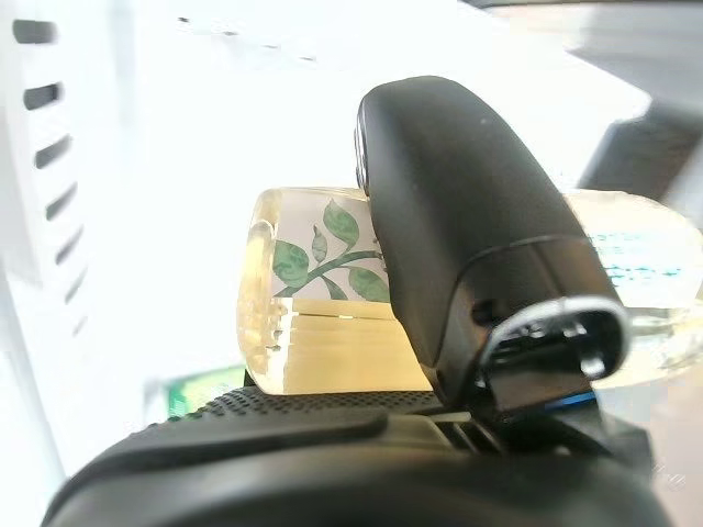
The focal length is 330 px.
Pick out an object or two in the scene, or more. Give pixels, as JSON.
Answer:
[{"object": "bottle", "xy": [317, 317]}]

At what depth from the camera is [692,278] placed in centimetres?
8.4
